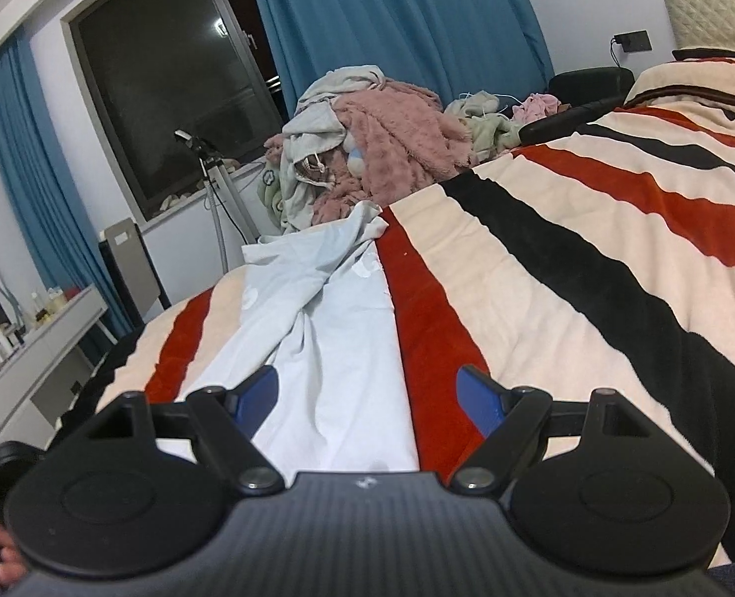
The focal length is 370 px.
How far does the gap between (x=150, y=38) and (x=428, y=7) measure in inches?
57.91

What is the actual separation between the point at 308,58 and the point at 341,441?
1708 millimetres

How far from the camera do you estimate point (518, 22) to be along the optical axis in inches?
57.40

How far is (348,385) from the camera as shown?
1.167ft

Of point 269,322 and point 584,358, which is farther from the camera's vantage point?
point 269,322

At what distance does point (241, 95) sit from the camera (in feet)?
5.280

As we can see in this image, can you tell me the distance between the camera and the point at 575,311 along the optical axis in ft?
1.093

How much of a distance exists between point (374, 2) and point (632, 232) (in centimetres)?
168.2

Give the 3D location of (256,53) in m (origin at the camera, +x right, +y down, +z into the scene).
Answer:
(-0.575, -1.260, 1.531)

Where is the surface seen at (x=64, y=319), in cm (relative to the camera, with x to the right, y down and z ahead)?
(-141.9, 11.6, 129.7)

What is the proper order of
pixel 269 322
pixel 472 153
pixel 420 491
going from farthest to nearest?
pixel 472 153 → pixel 269 322 → pixel 420 491

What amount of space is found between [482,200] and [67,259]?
6.812ft

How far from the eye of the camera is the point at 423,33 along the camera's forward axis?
1.432 m

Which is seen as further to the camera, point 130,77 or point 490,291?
point 130,77

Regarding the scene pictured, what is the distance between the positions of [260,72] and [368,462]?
1908 millimetres

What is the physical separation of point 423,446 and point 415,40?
184.2cm

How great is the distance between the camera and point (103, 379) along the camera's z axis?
1.892 ft

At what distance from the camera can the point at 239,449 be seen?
0.066 m

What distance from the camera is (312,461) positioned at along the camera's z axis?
11.35 inches

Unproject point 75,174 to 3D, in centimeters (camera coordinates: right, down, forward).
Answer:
(-160.8, -66.6, 146.7)

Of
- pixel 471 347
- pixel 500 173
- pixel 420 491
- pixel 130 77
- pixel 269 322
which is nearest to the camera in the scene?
pixel 420 491

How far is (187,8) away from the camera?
1.312 m

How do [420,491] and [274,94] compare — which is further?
[274,94]
